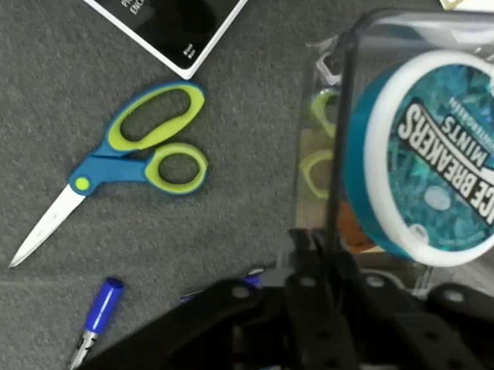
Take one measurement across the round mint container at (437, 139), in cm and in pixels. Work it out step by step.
Actual size ≈ 6.9 cm
Opposite edges: (424, 263), (449, 50)
Apparent size = √((449 - 424)² + (263 - 50)²) = 214 px
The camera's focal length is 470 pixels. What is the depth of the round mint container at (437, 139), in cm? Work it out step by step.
Depth = focal length × actual size / apparent size = 470 × 6.9 / 214 = 15.2 cm
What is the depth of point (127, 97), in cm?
35.5
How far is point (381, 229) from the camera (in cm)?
15.5
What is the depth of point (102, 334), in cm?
41.7
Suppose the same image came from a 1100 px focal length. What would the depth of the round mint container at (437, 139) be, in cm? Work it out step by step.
Depth = focal length × actual size / apparent size = 1100 × 6.9 / 214 = 35.5 cm
